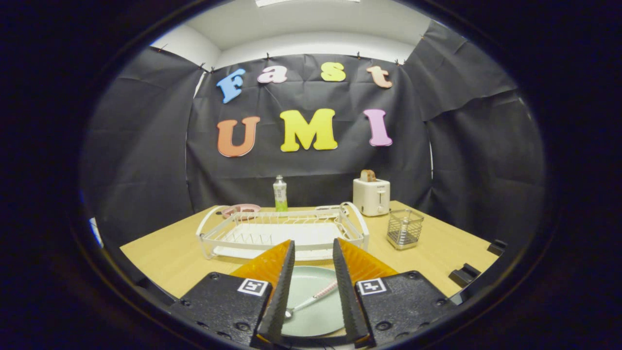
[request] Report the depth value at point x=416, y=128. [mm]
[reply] 925mm
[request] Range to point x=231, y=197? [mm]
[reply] 901mm
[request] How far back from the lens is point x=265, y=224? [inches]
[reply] 21.5in
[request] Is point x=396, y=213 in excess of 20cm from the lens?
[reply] Yep
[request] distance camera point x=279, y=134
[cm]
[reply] 91.4cm
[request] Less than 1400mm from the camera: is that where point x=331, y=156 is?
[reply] Yep
